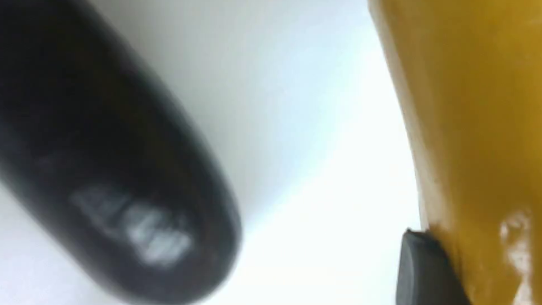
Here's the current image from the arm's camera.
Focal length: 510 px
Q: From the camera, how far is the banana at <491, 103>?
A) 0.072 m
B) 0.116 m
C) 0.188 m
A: A
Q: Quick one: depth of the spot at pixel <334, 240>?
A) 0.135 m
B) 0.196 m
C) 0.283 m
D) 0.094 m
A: B
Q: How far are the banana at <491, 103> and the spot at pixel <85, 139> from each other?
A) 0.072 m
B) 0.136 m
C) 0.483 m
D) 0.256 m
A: A
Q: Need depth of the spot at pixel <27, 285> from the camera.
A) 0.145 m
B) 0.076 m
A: A
